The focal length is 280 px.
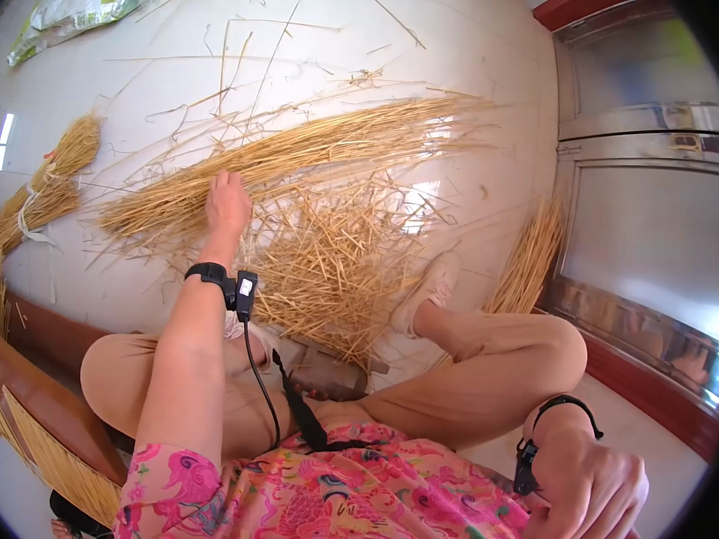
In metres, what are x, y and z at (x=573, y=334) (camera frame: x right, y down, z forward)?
(0.270, 0.083, 0.264)

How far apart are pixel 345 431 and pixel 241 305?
0.752ft

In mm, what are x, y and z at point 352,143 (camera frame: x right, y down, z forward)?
(-11, -265, 541)

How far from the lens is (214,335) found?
10.98 inches

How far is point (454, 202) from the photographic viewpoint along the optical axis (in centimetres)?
65.8

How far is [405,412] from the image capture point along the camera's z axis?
393mm

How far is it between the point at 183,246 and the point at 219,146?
0.241 meters

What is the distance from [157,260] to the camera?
53.1 cm

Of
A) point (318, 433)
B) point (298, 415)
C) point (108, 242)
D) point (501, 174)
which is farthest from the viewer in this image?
point (501, 174)

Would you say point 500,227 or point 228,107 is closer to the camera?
point 228,107

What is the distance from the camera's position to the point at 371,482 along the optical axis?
207mm

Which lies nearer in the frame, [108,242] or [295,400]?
[295,400]

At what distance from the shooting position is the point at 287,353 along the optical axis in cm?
65.0

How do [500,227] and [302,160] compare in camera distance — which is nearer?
[302,160]

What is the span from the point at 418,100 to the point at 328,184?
309 millimetres

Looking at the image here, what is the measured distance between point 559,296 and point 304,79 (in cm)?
89.1

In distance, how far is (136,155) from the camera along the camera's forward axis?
0.459m

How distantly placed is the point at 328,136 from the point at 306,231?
20.9cm

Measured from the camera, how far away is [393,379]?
0.735 meters

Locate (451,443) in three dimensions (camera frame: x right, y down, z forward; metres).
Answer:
(0.141, 0.255, 0.333)

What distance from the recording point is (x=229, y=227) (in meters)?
0.394

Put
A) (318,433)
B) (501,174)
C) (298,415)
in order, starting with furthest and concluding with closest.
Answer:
(501,174), (298,415), (318,433)

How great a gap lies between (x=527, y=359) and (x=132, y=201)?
2.548 ft
